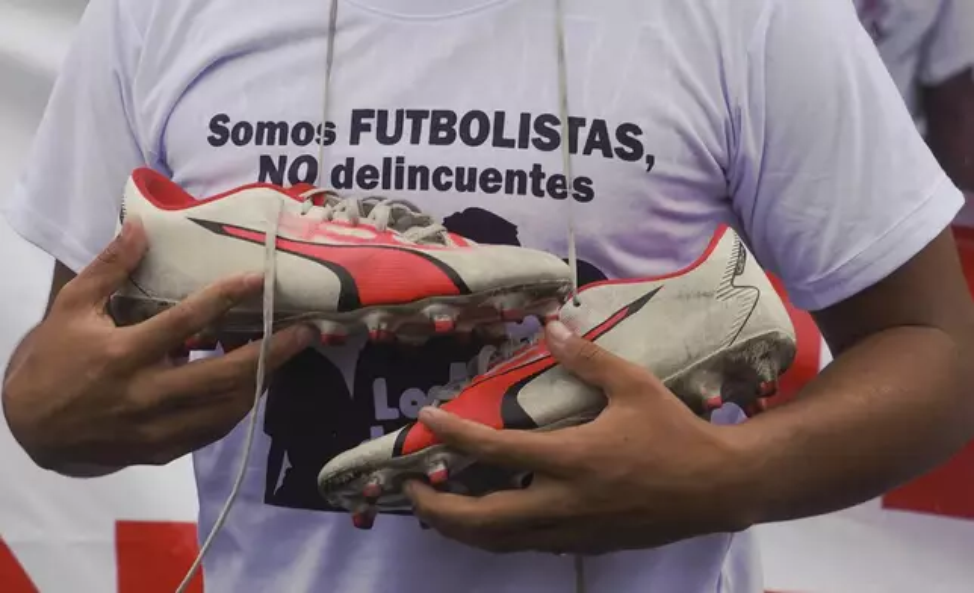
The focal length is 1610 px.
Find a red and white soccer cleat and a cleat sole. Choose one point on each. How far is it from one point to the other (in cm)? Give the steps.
Red and white soccer cleat: pixel (626, 319), depth ~ 87.7 cm
Cleat sole: pixel (454, 463), depth ~ 83.3 cm
Difference across the image ~ 11.8 cm
Depth difference = 87.7 - 83.3 = 4.4 cm
Total distance = sqrt(difference across the image**2 + depth difference**2) = sqrt(11.8**2 + 4.4**2) = 12.6 cm
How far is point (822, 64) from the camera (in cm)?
93.0
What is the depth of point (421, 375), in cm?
95.0
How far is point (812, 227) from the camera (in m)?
0.96
